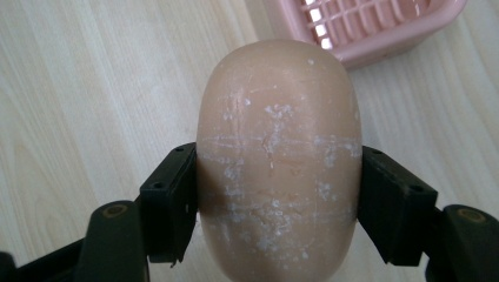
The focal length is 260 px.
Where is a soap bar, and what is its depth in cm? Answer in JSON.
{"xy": [279, 142], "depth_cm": 6.9}
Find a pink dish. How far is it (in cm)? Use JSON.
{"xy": [367, 29], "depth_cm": 12.0}
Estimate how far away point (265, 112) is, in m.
0.069
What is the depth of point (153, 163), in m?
0.160
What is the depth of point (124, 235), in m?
0.057
